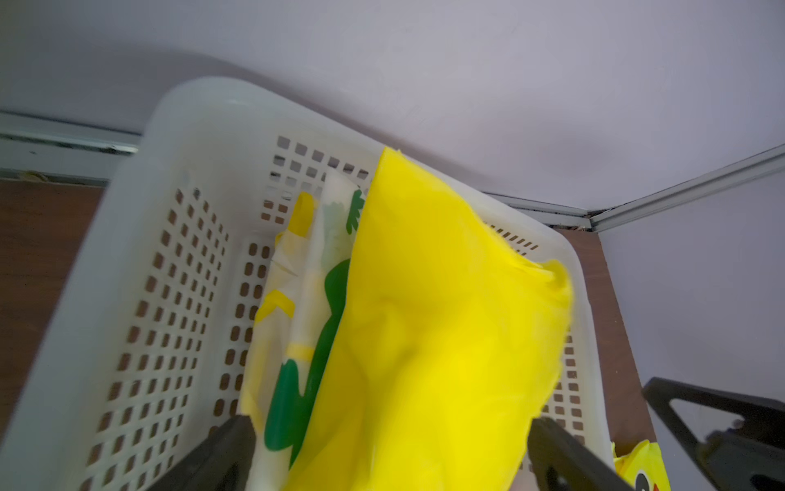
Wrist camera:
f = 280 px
Relative to the gripper, the white raincoat at (305, 297) is on the left.
According to the wrist camera, the white raincoat at (305, 297) sits relative to the claw's center line at 0.6 inches up.
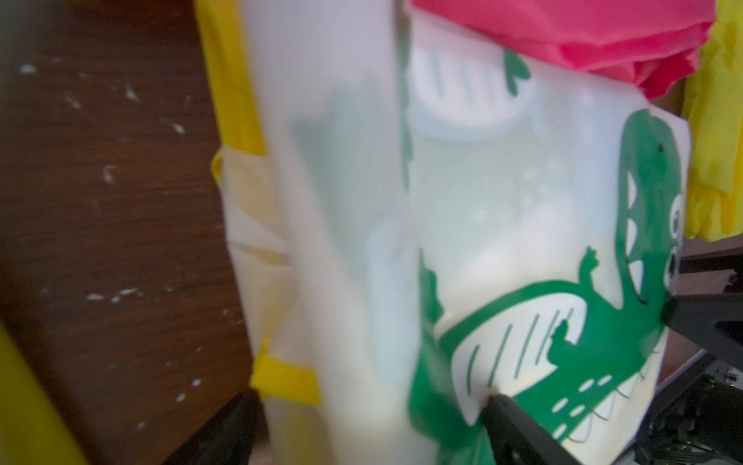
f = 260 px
Relative to the gripper, the raincoat at (502, 241) is on the right.
According to the wrist camera, the raincoat at (502, 241) sits relative to the claw's center line at 2.1 inches up.
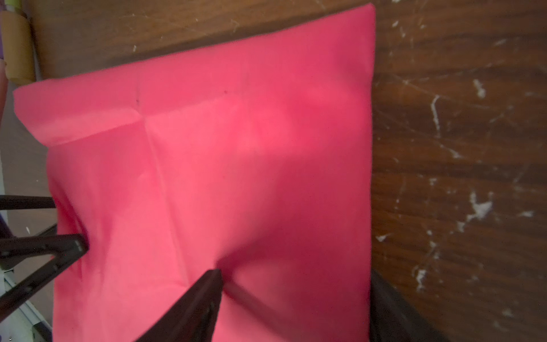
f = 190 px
Relative to the gripper, the pink cloth at (237, 133) is on the left.
According to the wrist camera, the pink cloth at (237, 133) sits relative to the claw's center line at 2.5 inches up.
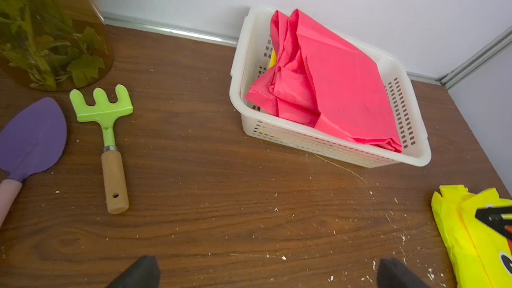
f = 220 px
Relative to the gripper, the purple trowel at (28, 141) is on the left.
